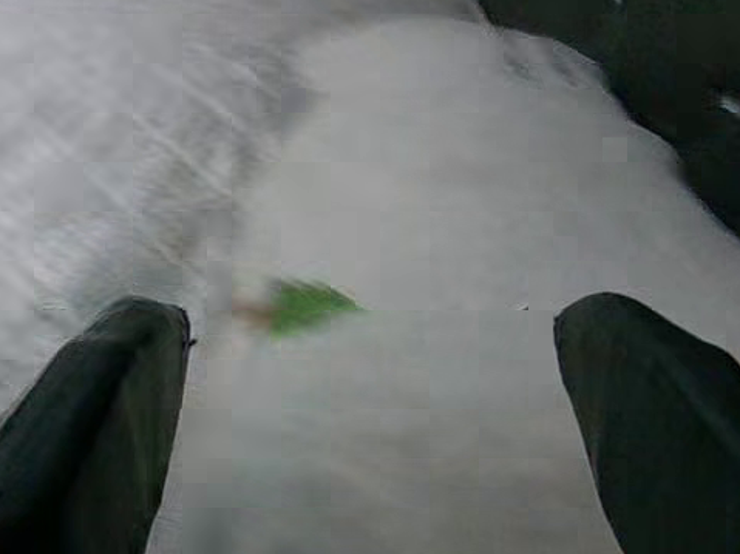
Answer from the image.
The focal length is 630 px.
**Question:** What distance separates the point at (156, 218) from the camera?
**Answer:** about 51.5 centimetres

**Question:** What distance is the point at (564, 156) from the camera at?
**Answer:** about 34.5 centimetres

**Question:** Range to the point at (6, 357)?
**Answer:** about 37.3 centimetres

